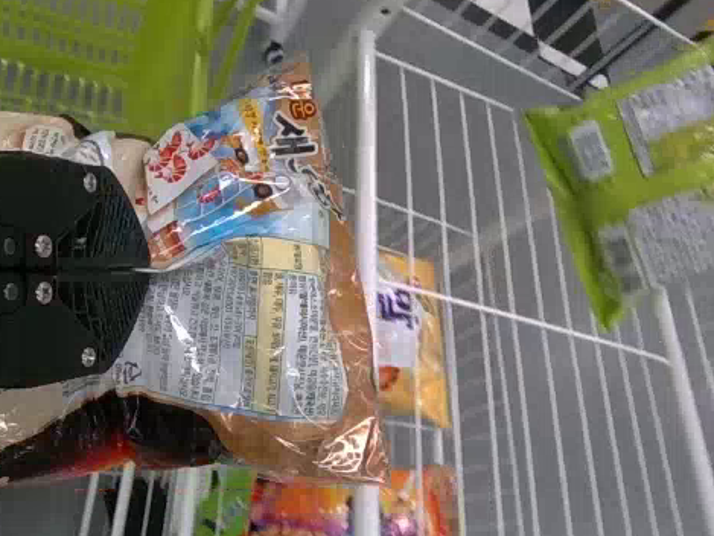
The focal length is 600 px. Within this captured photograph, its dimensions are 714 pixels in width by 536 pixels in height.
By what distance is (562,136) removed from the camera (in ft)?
1.342

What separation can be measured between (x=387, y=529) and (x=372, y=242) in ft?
0.980

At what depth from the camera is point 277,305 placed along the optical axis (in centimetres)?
18.0

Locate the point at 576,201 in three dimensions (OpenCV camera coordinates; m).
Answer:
(0.150, -0.046, 0.413)

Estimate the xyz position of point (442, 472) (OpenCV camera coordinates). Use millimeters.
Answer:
(80, 193, 566)

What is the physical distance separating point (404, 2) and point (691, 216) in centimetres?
21.5

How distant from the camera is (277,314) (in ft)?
0.586

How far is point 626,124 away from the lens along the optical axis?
38.1 centimetres

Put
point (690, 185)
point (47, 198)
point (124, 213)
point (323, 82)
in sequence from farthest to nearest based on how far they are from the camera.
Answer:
point (323, 82) → point (690, 185) → point (124, 213) → point (47, 198)

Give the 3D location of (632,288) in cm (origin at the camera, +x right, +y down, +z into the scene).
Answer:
(17.3, 1.3, 37.7)

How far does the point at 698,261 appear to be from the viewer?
352 mm

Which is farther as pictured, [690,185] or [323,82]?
[323,82]

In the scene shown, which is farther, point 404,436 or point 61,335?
point 404,436

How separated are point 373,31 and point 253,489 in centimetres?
34.5

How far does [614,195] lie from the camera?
1.251ft

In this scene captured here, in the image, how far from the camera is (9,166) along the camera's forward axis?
0.125 meters

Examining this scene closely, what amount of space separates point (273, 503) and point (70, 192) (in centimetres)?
37.7

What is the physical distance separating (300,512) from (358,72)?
1.085 feet

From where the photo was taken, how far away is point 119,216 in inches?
6.38

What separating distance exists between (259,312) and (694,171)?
0.299m

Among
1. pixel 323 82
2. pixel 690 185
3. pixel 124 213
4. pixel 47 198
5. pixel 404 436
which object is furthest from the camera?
pixel 404 436

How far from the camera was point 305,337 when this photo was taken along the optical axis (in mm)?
179

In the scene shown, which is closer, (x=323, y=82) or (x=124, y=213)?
(x=124, y=213)
